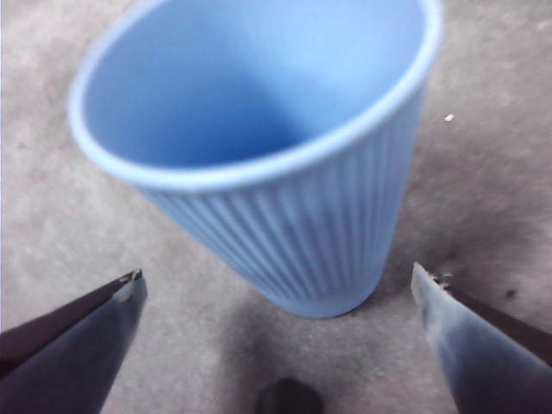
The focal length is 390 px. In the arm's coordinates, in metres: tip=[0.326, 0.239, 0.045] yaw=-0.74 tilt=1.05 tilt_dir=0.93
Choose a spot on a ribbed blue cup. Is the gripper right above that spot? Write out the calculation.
Ribbed blue cup: at (260, 118)
Spot straight below the gripper: (291, 306)
Offset right in the picture: about -0.003 m
Offset up in the picture: about 0.050 m
Picture right, in the arm's axes = (cos(yaw), sin(yaw)) = (cos(-0.74), sin(-0.74)) = (0.738, -0.674)
Picture up, in the arm's axes = (-sin(yaw), cos(yaw)) = (0.674, 0.738)
Move = offset right * picture right + offset up * picture up = -0.003 * (0.738, -0.674) + 0.050 * (0.674, 0.738) = (0.031, 0.039) m
Target = tip + move = (0.326, 0.239) + (0.031, 0.039) = (0.357, 0.278) m
Length of the move = sqrt(0.031^2 + 0.039^2) = 0.050 m
Lined up (within 0.02 m)? 0.050 >= 0.02, so no
